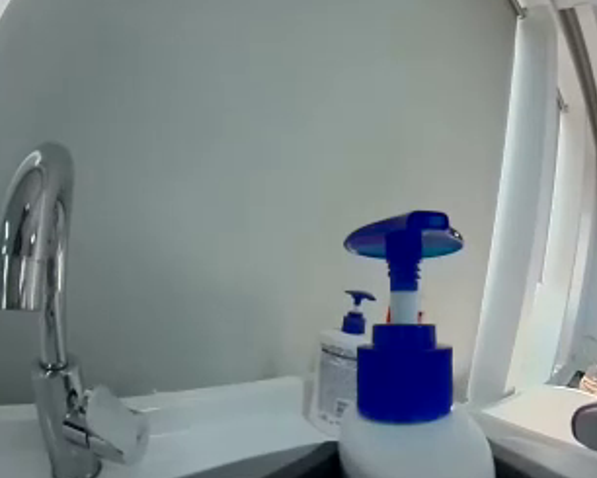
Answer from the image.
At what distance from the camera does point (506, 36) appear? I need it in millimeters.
1097 mm.
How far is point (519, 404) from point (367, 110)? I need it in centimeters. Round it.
126 cm.
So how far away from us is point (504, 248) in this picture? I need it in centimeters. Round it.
106 cm.
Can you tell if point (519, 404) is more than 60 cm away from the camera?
Yes.
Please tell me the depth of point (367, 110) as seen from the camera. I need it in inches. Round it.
26 in.
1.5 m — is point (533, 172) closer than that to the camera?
Yes.
